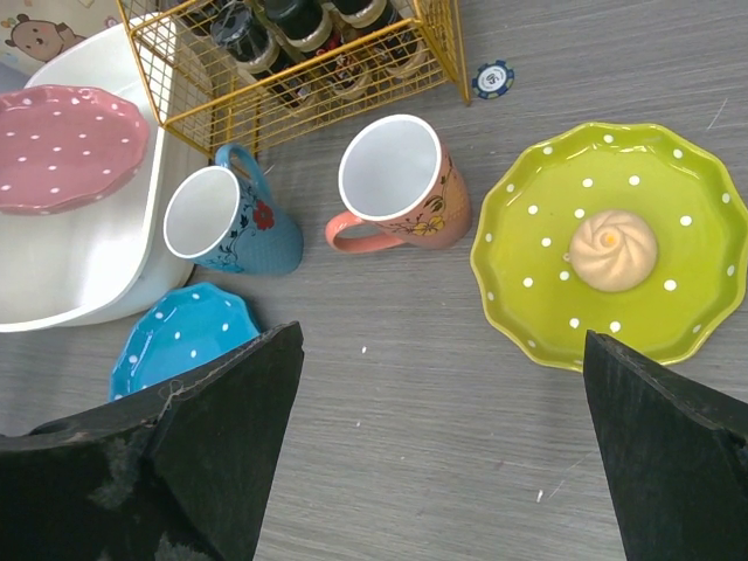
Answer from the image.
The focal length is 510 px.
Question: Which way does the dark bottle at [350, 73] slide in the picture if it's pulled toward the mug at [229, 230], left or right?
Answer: Left.

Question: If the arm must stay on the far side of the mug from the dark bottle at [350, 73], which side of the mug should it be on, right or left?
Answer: Left.

